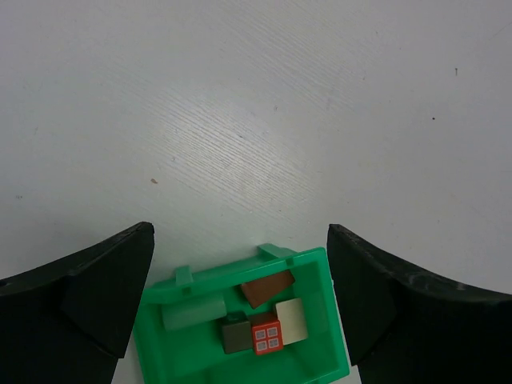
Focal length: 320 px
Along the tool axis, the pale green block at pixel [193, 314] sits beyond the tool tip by 2 centimetres.
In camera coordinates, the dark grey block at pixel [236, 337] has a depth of 31 centimetres.
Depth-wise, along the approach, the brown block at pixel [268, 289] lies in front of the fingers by 5 centimetres.
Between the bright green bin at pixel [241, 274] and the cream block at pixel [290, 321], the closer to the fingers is the bright green bin.
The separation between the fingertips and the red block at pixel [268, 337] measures 21 centimetres.
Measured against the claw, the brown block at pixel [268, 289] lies right.
